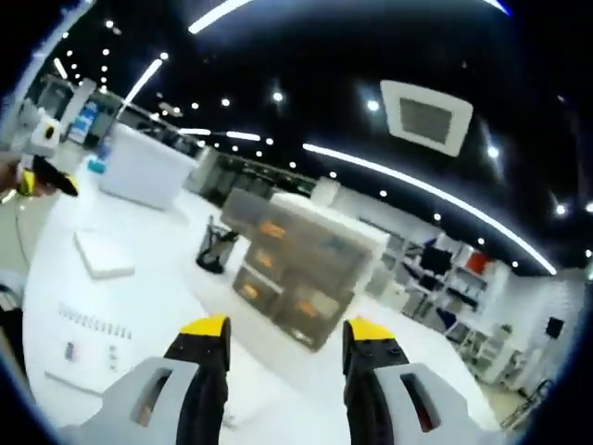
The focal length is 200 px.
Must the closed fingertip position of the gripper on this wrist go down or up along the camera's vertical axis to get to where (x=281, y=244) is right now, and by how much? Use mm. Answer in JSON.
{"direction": "up", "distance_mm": 37}

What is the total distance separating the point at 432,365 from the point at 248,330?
0.533 meters

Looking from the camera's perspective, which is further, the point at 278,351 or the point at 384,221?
the point at 384,221

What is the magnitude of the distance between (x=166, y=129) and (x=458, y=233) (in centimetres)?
927.5

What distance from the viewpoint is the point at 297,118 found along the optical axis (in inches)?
132.28

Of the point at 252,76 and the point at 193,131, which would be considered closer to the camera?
the point at 252,76

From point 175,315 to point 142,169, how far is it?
600 mm

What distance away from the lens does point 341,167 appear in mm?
4834

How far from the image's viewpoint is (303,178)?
18.122ft

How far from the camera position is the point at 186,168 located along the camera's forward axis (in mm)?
695

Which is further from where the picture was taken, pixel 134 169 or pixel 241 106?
pixel 241 106

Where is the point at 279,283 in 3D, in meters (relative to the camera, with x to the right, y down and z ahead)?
(-0.020, 0.098, 0.348)

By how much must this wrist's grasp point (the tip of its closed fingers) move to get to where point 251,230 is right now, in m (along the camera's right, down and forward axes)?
(-0.064, -0.054, 0.136)

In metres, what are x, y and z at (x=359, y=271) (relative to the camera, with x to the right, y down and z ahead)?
(0.073, 0.045, 0.198)

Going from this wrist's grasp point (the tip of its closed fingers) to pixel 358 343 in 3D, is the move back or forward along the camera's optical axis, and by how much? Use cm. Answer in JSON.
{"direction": "back", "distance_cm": 5.1}

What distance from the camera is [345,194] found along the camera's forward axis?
544.2 cm

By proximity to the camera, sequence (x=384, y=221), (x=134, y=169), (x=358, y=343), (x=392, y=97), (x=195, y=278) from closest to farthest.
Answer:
(x=358, y=343)
(x=195, y=278)
(x=134, y=169)
(x=392, y=97)
(x=384, y=221)

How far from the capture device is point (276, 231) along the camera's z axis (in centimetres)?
24.5

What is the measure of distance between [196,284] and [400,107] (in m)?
2.231

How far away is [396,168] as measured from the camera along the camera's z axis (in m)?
3.308

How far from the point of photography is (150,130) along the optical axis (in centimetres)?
465.8

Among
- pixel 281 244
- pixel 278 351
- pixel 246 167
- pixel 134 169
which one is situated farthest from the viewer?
pixel 246 167

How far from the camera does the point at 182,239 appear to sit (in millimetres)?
535

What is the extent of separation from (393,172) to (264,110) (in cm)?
286.5

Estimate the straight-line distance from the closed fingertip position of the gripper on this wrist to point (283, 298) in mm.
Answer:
225

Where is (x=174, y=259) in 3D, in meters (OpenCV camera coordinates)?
(-0.270, 0.070, 0.398)

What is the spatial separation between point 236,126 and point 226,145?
100.6 centimetres
